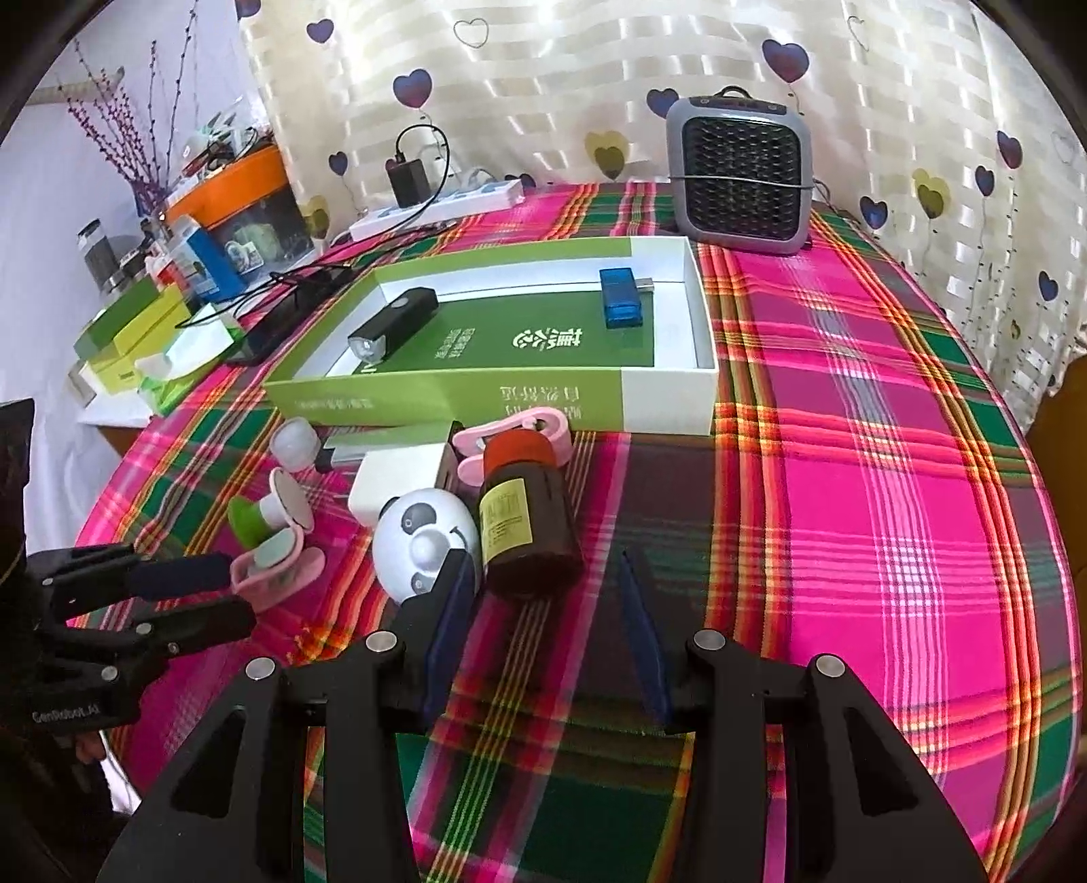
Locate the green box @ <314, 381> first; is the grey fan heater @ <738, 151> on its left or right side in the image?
Right
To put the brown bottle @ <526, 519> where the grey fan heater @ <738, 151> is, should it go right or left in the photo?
Right
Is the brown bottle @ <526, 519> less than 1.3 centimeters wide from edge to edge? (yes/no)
No
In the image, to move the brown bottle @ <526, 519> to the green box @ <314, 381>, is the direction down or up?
Up
